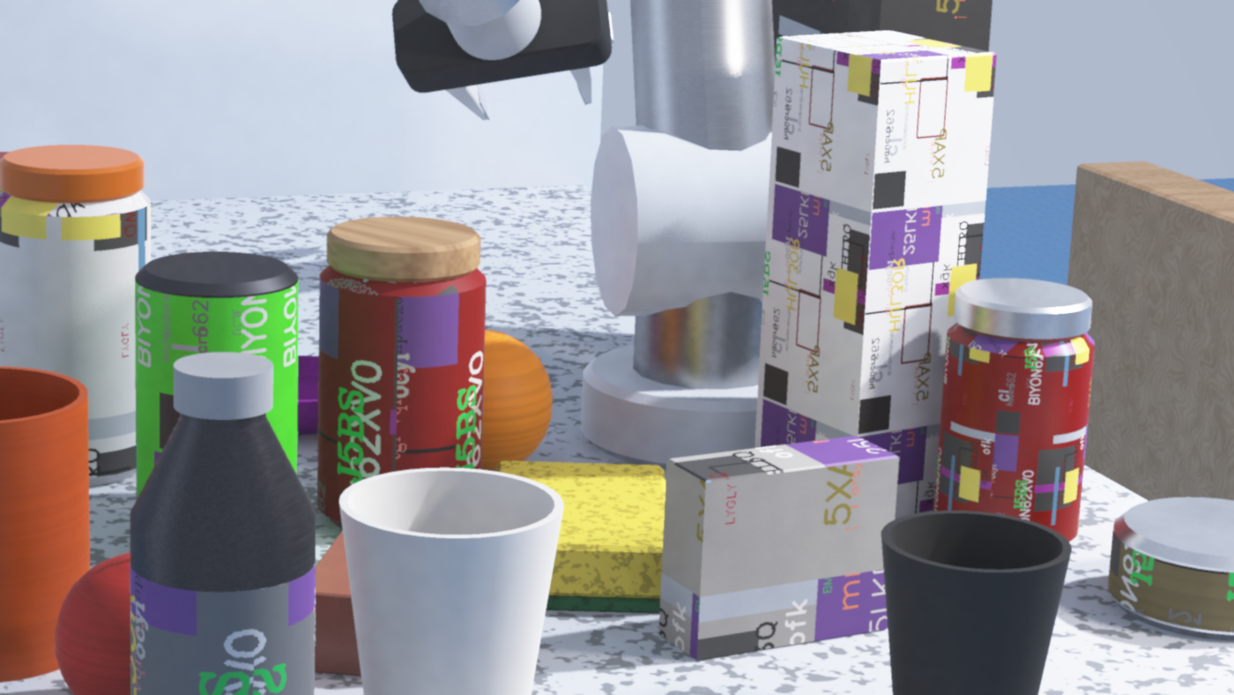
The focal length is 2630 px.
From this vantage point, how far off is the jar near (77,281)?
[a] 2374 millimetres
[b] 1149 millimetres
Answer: [b] 1149 millimetres
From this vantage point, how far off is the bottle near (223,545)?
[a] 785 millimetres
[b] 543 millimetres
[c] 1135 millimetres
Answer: [a] 785 millimetres
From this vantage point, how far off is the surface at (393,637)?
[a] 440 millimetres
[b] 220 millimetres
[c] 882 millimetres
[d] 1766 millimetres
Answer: [c] 882 millimetres
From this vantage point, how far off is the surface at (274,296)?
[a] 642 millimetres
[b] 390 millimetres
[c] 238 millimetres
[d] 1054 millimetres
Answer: [d] 1054 millimetres
